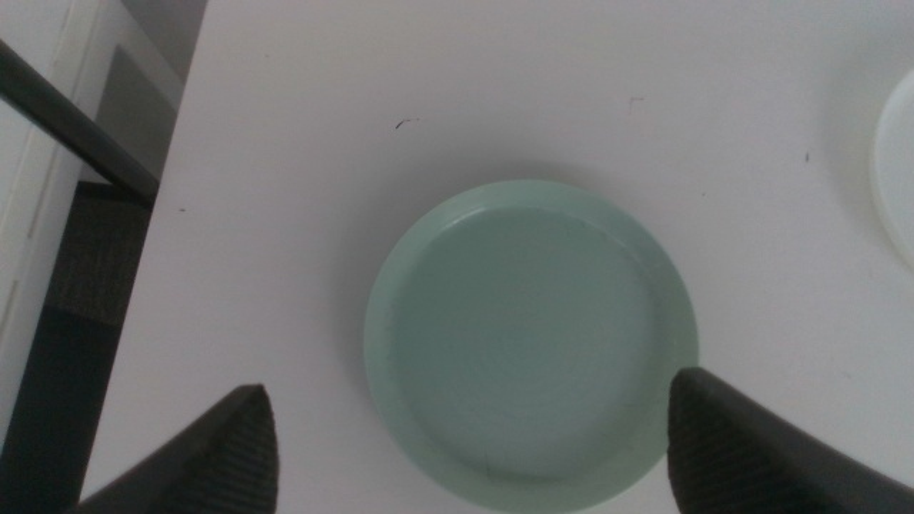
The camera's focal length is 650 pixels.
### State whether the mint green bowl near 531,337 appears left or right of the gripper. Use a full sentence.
Aligning the TCP with the mint green bowl near 531,337 requires a shift to the right.

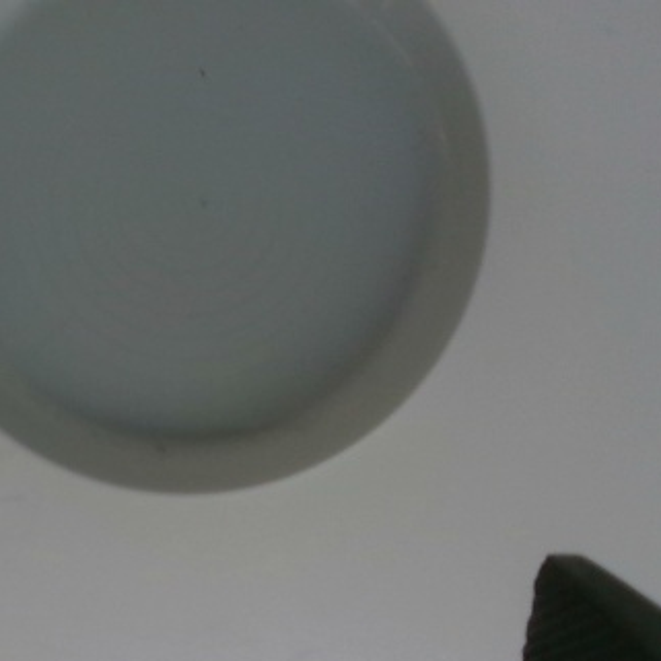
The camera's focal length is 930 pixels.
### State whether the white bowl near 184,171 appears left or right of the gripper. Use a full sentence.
Aligning the TCP with the white bowl near 184,171 requires a shift to the left.

